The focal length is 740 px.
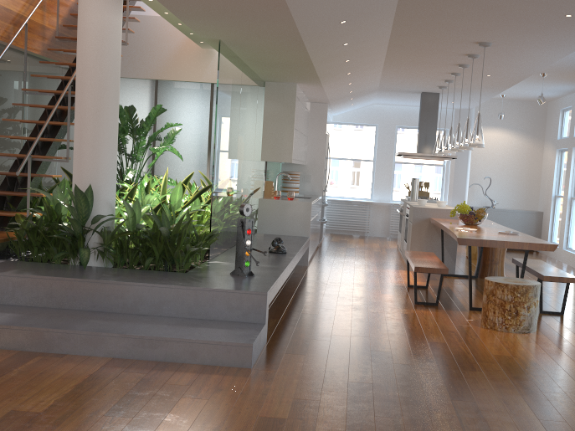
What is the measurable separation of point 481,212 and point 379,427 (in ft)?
17.2

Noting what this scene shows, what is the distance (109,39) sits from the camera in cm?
575

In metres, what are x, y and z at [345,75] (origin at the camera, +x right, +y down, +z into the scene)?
(0.70, -1.68, 8.98)

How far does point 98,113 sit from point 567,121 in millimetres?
9000

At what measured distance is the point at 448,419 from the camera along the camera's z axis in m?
3.71

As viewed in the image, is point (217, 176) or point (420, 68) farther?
point (420, 68)

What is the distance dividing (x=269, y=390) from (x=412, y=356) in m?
1.32

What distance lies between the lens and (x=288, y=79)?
8.89m

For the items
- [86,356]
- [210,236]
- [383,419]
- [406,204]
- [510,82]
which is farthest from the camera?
[406,204]

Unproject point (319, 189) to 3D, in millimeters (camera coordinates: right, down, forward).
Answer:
(508, -411, 11810)

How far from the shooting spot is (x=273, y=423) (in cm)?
354

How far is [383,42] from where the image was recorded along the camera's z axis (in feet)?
24.0

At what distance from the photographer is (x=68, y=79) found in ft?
26.0

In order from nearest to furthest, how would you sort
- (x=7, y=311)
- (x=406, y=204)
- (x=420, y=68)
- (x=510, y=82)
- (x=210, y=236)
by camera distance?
(x=7, y=311) < (x=210, y=236) < (x=420, y=68) < (x=510, y=82) < (x=406, y=204)

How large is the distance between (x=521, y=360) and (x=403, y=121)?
31.4ft

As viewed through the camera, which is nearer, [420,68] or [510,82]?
[420,68]

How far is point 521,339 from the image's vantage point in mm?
5728

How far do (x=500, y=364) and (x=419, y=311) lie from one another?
179 centimetres

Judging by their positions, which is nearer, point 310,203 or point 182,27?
point 182,27

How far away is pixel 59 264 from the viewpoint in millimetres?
5765

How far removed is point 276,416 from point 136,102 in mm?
7241

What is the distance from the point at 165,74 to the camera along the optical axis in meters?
10.00

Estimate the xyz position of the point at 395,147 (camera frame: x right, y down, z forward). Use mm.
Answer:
(2093, -1311, 14344)
